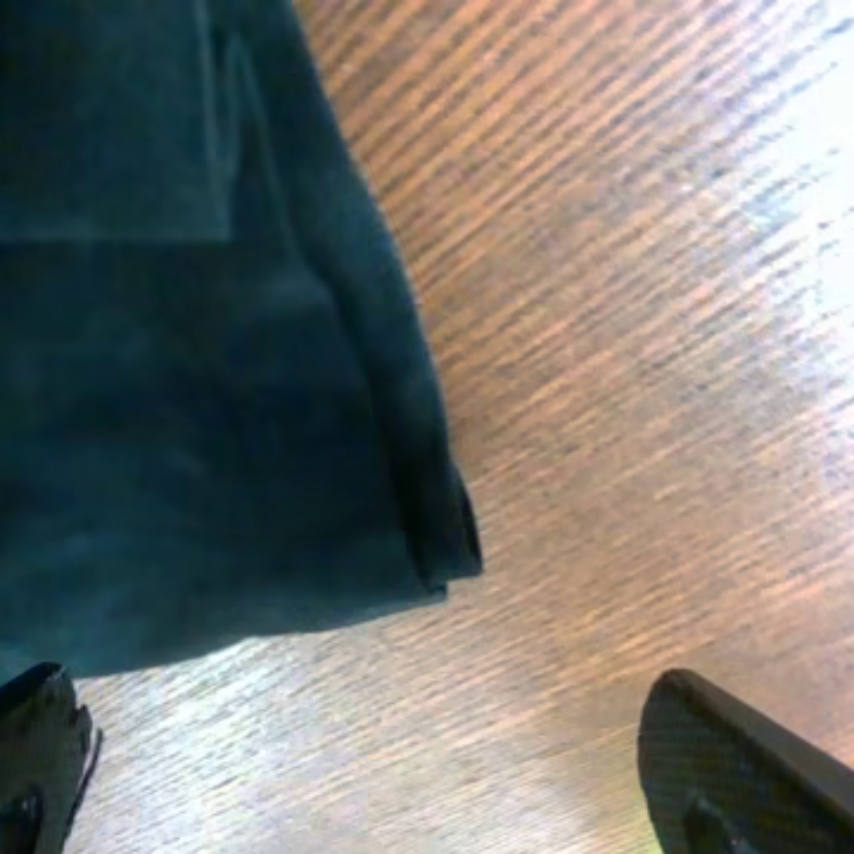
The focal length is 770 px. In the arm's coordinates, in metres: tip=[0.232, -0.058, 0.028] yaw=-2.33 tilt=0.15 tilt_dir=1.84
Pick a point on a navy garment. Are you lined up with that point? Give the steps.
Navy garment: at (27, 423)
Spot straight below the gripper: (379, 510)
Gap right in the picture ≈ -0.055 m
Gap up in the picture ≈ 0.015 m
Picture right, in the arm's axes = (cos(yaw), sin(yaw)) = (cos(-2.33), sin(-2.33)) = (-0.688, -0.725)
Picture up, in the arm's axes = (-sin(yaw), cos(yaw)) = (0.725, -0.688)
Move = gap right × picture right + gap up × picture up = -0.055 × (-0.688, -0.725) + 0.015 × (0.725, -0.688) = (0.049, 0.030) m
Goal = tip + move = (0.232, -0.058) + (0.049, 0.030) = (0.281, -0.028) m
Distance to move = √(0.049² + 0.030²) = 0.057 m
Lined up (within 0.02 m)? 0.057 ≥ 0.02, so no
